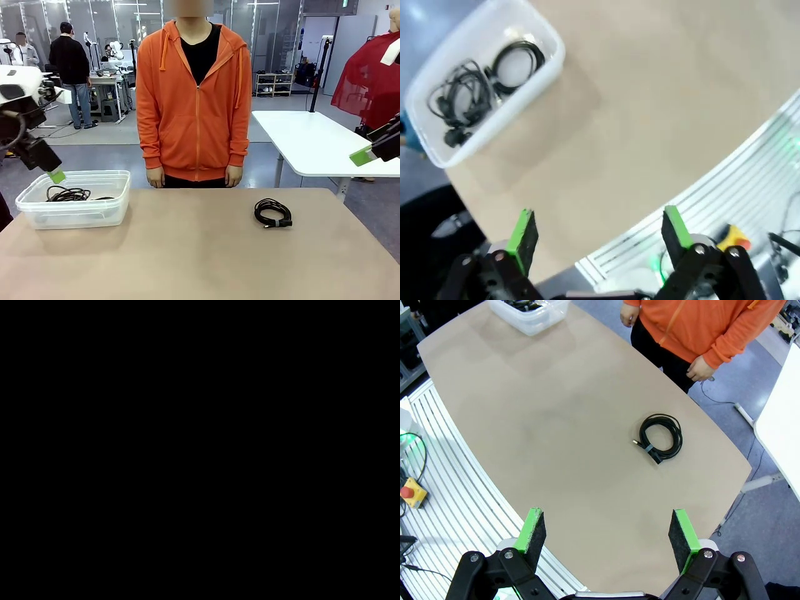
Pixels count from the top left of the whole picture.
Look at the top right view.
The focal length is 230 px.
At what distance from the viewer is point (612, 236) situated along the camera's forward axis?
471 mm

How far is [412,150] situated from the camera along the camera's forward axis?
4.682 feet

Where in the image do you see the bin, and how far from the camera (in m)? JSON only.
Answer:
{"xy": [546, 65], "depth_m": 0.339}

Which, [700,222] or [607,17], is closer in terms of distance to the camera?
[607,17]

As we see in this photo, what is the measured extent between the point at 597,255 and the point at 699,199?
342 mm

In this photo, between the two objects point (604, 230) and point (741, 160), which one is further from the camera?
point (741, 160)

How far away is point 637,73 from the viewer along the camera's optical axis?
44.7 centimetres

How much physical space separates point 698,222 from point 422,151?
6.039 feet

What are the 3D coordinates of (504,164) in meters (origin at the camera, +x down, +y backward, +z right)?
(0.023, -0.471, -0.207)

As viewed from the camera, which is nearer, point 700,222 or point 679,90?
point 679,90

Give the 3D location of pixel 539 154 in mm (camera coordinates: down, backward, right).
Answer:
(-1, -466, -124)

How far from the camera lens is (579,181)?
466 mm

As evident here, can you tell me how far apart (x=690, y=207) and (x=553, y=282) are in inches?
49.67

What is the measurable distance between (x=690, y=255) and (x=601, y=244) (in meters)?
0.414

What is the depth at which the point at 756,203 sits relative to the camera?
59.7 cm

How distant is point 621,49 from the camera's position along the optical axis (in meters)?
0.444

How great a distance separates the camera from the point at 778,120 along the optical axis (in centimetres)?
57.6

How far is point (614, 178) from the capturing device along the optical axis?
0.463 meters
